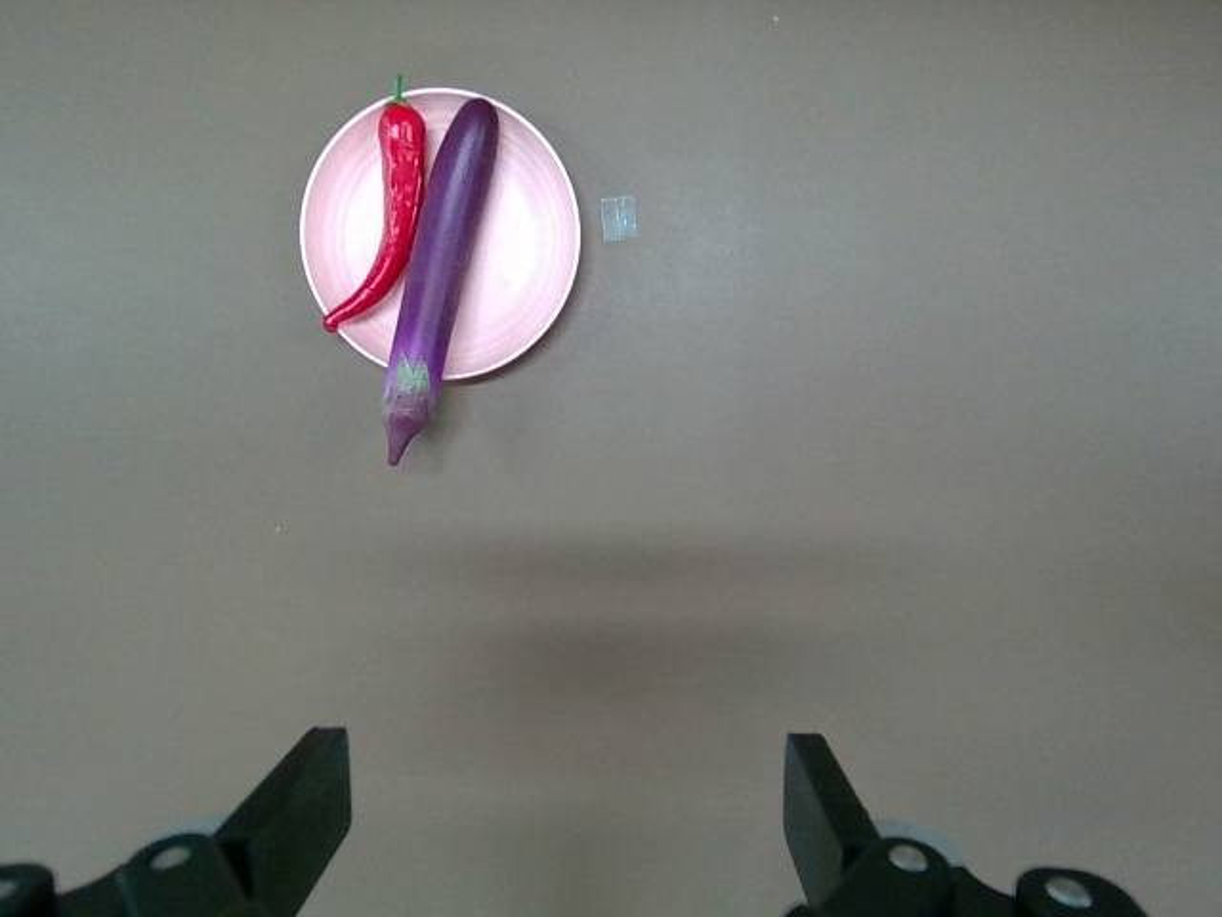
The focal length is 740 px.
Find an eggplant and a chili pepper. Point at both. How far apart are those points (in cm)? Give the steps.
Eggplant: pixel (455, 191), depth: about 49.5 cm
Chili pepper: pixel (401, 125), depth: about 49.9 cm
Difference across the image: about 6.1 cm
Depth difference = 49.9 - 49.5 = 0.4 cm
Straight-line distance = sqrt(difference across the image^2 + depth difference^2) = sqrt(6.1^2 + 0.4^2) = 6.1 cm
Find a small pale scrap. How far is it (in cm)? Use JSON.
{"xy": [617, 209], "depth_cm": 53.2}
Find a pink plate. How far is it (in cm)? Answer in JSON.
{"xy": [527, 247], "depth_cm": 53.1}
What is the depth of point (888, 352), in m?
0.534
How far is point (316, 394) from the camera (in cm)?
56.0
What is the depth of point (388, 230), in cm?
51.5
